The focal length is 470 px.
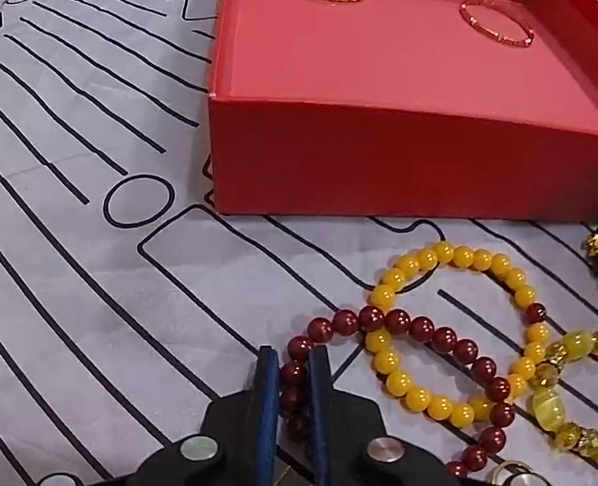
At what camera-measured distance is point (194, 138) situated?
181 millimetres

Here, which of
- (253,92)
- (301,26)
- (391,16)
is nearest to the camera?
(253,92)

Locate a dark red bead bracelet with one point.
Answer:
(418,332)

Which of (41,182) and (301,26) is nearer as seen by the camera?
(41,182)

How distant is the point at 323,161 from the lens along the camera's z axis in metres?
0.140

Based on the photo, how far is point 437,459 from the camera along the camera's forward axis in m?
0.072

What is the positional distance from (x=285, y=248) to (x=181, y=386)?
57 mm

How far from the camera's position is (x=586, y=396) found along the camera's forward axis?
13.2 centimetres

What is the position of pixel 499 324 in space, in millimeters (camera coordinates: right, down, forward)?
(68, 28, 145)

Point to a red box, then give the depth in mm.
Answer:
[474, 186], 153 mm

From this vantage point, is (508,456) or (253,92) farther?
(253,92)

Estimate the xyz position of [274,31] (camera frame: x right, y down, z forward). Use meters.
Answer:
(-0.013, -0.115, 0.234)

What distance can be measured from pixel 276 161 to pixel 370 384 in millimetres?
72

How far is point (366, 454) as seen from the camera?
74 mm

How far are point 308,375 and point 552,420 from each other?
82 mm

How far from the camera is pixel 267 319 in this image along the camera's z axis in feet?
0.455

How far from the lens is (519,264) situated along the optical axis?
160mm

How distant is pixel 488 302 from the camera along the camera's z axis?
15.0 centimetres

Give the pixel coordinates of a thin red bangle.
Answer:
(497, 22)

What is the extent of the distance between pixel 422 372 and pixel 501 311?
3.9 cm
